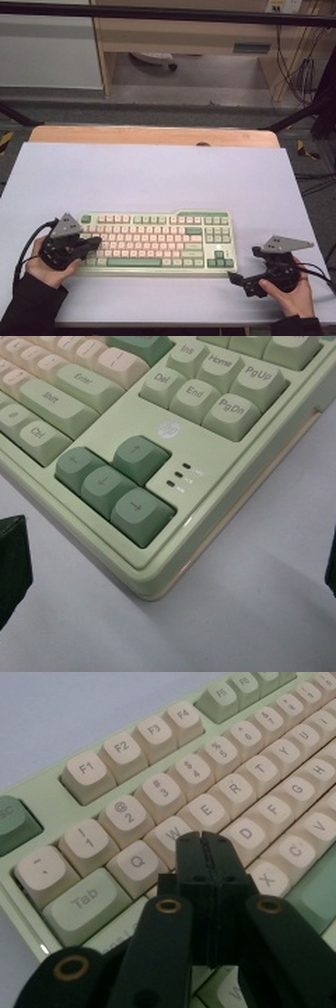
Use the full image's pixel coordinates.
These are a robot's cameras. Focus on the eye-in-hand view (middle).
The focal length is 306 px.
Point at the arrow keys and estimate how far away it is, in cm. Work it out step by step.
Position in the image: (109, 486)
Edges: (92, 505), (118, 474)
Span in pixels = sqrt((118 - 92)**2 + (505 - 474)**2) = 40 px
Real span ~ 1.6 cm
Depth = focal length * real span / span in pixels = 306 * 1.6 / 40 = 12.2 cm
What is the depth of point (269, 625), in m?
0.108
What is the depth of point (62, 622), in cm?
12.2
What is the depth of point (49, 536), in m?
0.144
